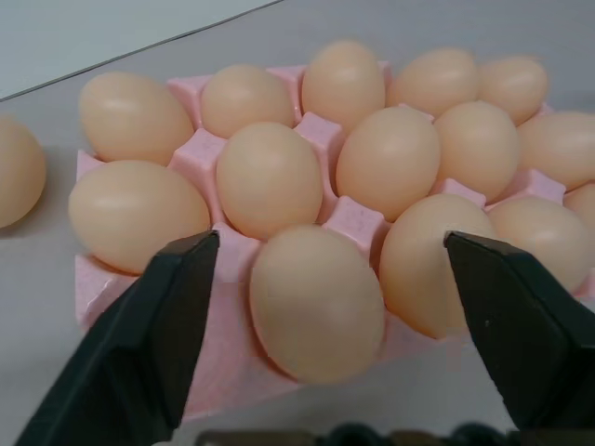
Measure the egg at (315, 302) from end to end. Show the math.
Physical span: about 4.7 cm
Opposite edges: (299, 226), (333, 382)
Span in the image = sqrt((333 - 299)^2 + (382 - 226)^2) = 160 px
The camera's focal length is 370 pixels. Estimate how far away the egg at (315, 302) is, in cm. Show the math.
Distance = focal length * physical span / span in the image = 370 * 4.7 / 160 = 10.9 cm
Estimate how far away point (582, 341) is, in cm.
5.8
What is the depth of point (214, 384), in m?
0.105
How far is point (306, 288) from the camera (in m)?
0.102
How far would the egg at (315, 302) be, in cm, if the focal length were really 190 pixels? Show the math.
Distance = focal length * physical span / span in the image = 190 * 4.7 / 160 = 5.6 cm
